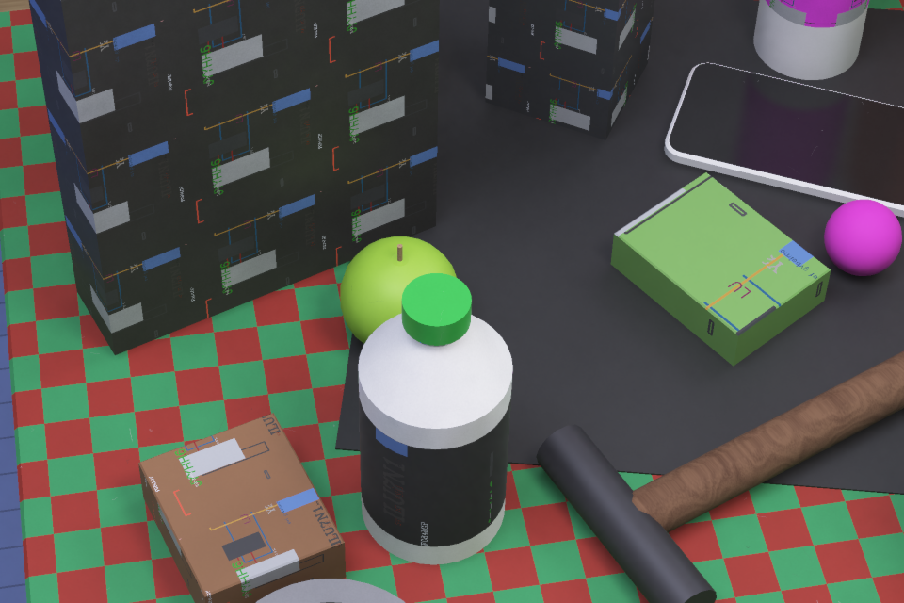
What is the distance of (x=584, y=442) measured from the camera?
1.104 meters

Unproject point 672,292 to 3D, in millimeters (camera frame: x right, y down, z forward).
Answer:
(112, -5, 1176)

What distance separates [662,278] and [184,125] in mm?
263

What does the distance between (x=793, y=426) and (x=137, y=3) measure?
37.1cm

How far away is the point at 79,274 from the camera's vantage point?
3.834 feet

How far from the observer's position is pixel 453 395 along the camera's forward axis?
1004 mm

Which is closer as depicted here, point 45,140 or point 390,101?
point 390,101

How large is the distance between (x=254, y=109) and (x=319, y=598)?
0.758 ft

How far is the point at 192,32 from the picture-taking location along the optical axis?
1.034 m

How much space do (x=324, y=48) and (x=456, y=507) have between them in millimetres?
223

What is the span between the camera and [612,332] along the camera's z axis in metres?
1.181

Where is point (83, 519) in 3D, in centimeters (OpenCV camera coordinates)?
(-17.6, 10.4, 110.2)

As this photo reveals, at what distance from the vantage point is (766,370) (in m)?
1.166

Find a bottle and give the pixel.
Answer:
(434,426)

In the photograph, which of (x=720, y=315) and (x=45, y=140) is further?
(x=45, y=140)

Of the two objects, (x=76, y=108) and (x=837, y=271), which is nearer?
(x=76, y=108)

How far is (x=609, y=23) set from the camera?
3.948 ft

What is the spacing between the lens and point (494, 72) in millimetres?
1265
